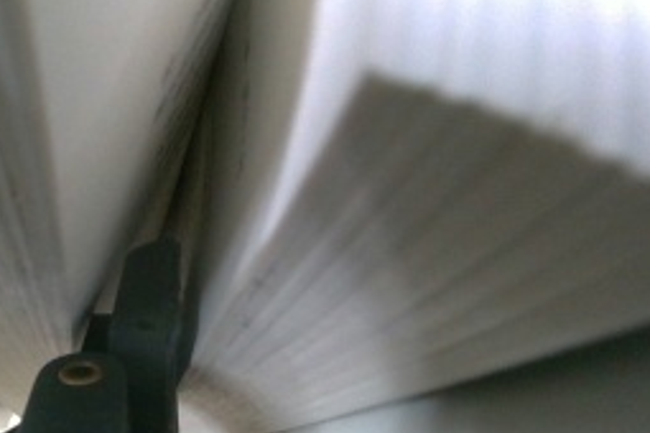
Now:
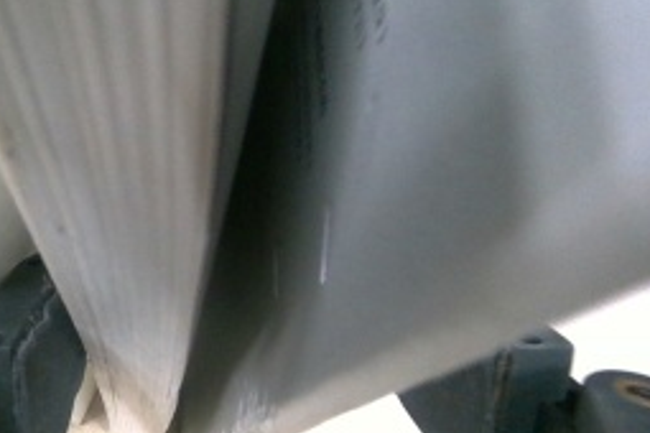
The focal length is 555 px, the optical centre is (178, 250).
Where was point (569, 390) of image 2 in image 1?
on the gripper
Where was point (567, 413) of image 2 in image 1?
on the gripper
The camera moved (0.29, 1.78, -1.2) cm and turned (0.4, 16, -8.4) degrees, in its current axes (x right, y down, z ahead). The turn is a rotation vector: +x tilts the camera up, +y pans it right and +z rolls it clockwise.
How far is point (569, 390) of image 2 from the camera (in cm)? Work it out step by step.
Match in image 1: it moves with the camera, so can't triangulate
Depth by eye ≈ 6.7 cm
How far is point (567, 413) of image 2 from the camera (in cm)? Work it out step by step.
Match in image 1: it moves with the camera, so can't triangulate
Depth by eye ≈ 6.5 cm
